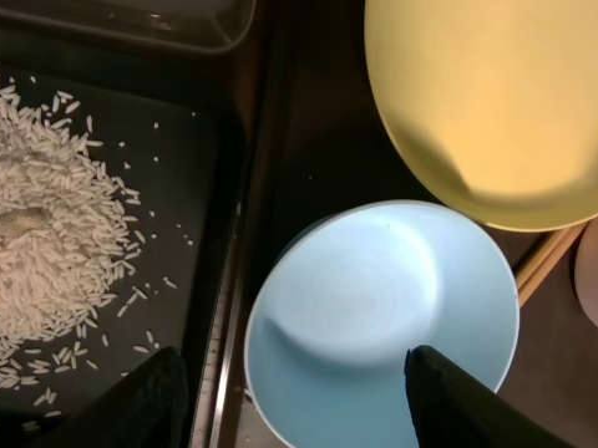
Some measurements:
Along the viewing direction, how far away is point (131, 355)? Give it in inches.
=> 7.6in
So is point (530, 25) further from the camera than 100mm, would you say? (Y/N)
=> Y
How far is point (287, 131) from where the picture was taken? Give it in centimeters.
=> 18.7cm
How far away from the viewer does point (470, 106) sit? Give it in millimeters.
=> 200mm
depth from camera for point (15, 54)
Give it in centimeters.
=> 15.9cm
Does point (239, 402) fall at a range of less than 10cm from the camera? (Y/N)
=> N
